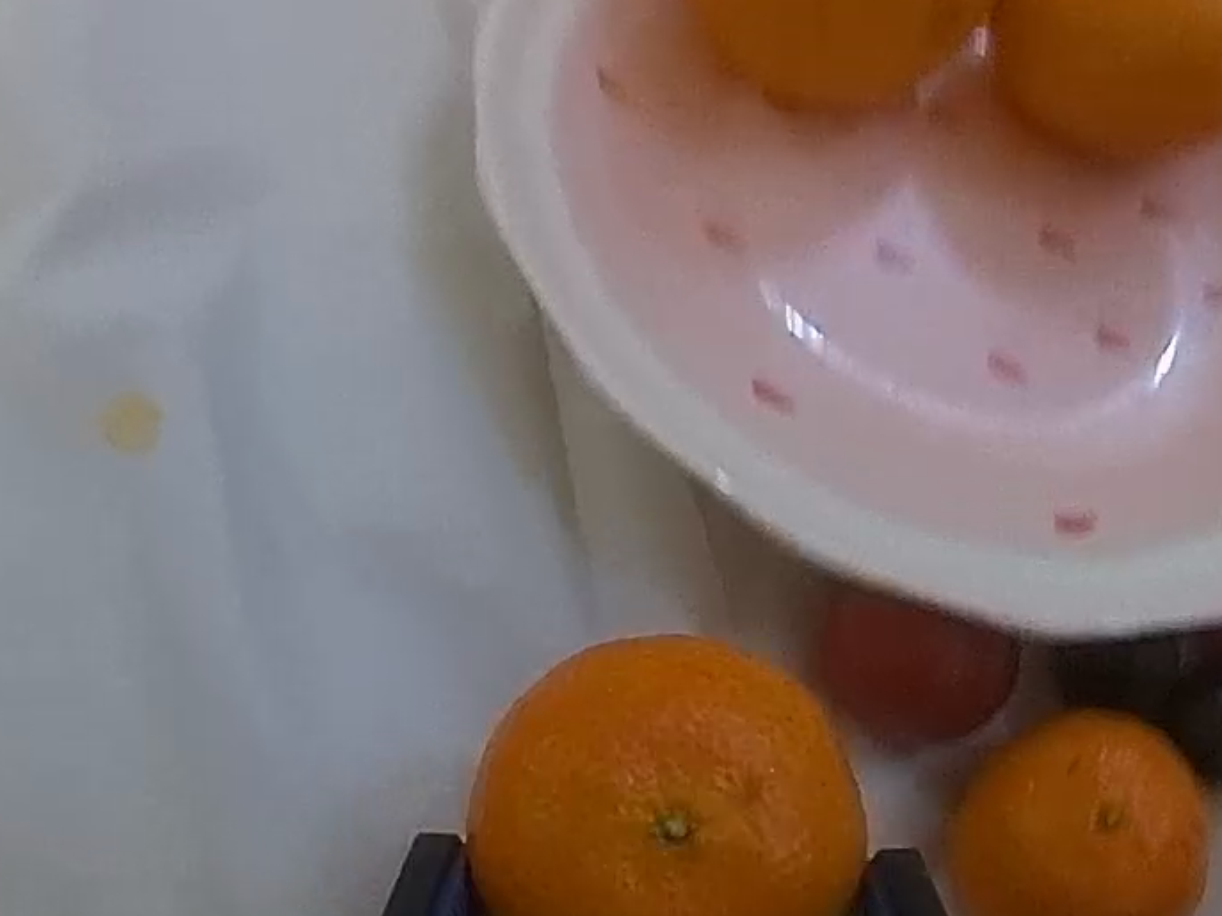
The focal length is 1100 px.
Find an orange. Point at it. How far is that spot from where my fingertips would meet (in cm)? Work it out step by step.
Where the fingertips would meet: pixel (661, 884), depth ≈ 13.1 cm
Orange: pixel (660, 808), depth ≈ 10.4 cm
Ahead = object depth − fingertip depth = 10.4 − 13.1 = -2.7 cm
Right of the fingertips ≈ 0.0 cm
Down from the fingertips ≈ -1.5 cm
Straight-line distance = √(ahead² + right² + down²) = √((-2.7)² + 0.0² + (-1.5)²) = 3.1 cm
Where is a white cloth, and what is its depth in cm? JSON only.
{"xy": [157, 463], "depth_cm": 15.5}
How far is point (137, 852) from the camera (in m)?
0.144
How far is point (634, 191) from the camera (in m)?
0.197
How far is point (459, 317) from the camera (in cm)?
18.2
